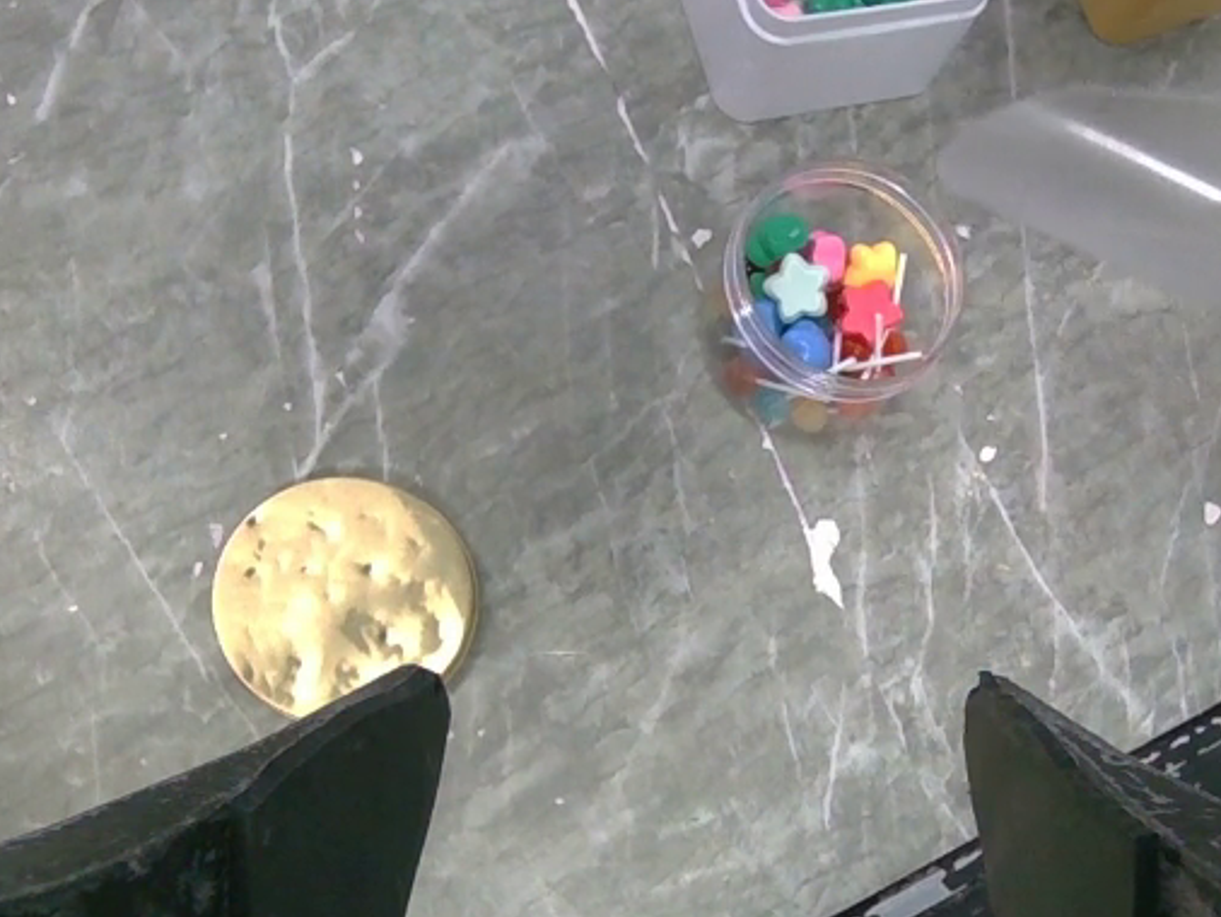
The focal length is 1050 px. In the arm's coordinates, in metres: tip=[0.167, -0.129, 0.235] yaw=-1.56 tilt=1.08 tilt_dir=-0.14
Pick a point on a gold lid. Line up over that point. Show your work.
Gold lid: at (343, 577)
Spot straight below the gripper: (554, 720)
Offset right in the picture ≈ -0.072 m
Offset up in the picture ≈ 0.045 m
Picture right, in the arm's axes = (cos(yaw), sin(yaw)) = (cos(-1.56), sin(-1.56)) = (0.011, -1.000)
Picture up, in the arm's axes = (-sin(yaw), cos(yaw)) = (1.000, 0.011)
Move = offset right × picture right + offset up × picture up = -0.072 × (0.011, -1.000) + 0.045 × (1.000, 0.011) = (0.044, 0.072) m
Goal = tip + move = (0.167, -0.129) + (0.044, 0.072) = (0.211, -0.057) m
Length of the move = √(0.044² + 0.072²) = 0.084 m
Lined up before moving (within 0.02 m)? 0.084 ≥ 0.02, so no
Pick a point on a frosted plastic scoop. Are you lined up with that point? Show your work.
Frosted plastic scoop: at (1210, 191)
Spot straight below the gripper: (554, 720)
Offset right in the picture ≈ 0.152 m
Offset up in the picture ≈ 0.137 m
Picture right, in the arm's axes = (cos(yaw), sin(yaw)) = (cos(-1.56), sin(-1.56)) = (0.011, -1.000)
Picture up, in the arm's axes = (-sin(yaw), cos(yaw)) = (1.000, 0.011)
Move = offset right × picture right + offset up × picture up = 0.152 × (0.011, -1.000) + 0.137 × (1.000, 0.011) = (0.139, -0.150) m
Goal = tip + move = (0.167, -0.129) + (0.139, -0.150) = (0.306, -0.279) m
Length of the move = √(0.139² + (-0.150)²) = 0.205 m
Lined up (within 0.02 m)? 0.205 ≥ 0.02, so no
